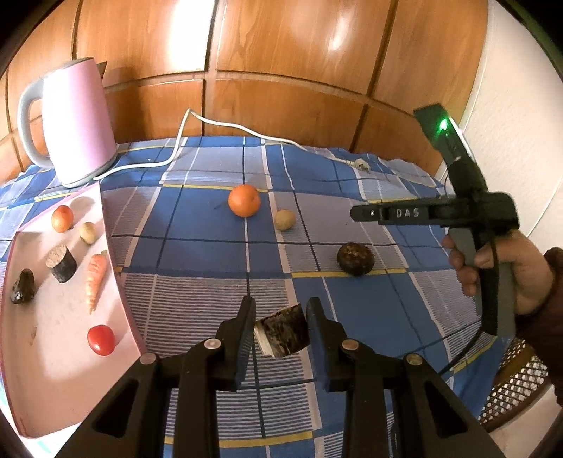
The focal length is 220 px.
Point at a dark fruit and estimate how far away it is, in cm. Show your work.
Location: (354, 258)
Edge pixels: (337, 251), (373, 266)
Apparent size = √((373 − 337)² + (266 − 251)²) = 39 px
Actual size ≈ 4.4 cm
Depth = focal length × actual size / apparent size = 220 × 4.4 / 39 = 24.8 cm
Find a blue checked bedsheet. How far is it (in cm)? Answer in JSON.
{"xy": [188, 260], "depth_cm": 21.1}
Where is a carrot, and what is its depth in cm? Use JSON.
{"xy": [96, 269], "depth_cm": 15.4}
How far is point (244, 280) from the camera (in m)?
0.21
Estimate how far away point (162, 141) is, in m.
0.39
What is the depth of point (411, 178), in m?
0.51
